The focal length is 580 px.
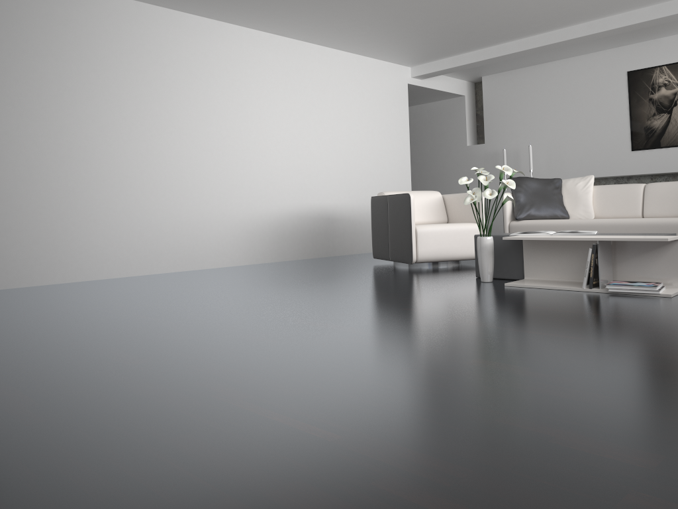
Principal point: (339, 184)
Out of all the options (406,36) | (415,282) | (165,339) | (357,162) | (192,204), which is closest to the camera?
(165,339)

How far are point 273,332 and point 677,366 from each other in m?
1.50

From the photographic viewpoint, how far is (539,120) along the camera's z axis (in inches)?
321

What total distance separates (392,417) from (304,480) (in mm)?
381

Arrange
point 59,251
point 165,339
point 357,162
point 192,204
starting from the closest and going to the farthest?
point 165,339 → point 59,251 → point 192,204 → point 357,162

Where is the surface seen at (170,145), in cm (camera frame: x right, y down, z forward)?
(-159, -37, 549)

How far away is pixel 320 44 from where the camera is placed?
22.6 ft

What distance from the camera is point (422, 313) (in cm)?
285

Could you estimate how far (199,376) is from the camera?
6.03 ft

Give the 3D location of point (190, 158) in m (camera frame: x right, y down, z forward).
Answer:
(-1.44, -0.25, 5.63)

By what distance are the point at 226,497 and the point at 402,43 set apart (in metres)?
6.39

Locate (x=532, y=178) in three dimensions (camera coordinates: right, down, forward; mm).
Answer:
(1953, -59, 5900)

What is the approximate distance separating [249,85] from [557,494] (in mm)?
5553

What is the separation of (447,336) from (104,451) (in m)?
1.41

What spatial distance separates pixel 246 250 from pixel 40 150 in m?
2.19

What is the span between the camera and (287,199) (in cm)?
644

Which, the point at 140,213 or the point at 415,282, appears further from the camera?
the point at 140,213

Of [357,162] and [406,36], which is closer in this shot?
[406,36]

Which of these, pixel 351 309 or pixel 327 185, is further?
pixel 327 185

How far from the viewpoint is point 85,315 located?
10.2 feet

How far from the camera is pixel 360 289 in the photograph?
3.83 meters

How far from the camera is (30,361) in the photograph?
211cm

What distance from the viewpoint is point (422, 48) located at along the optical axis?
23.6 feet
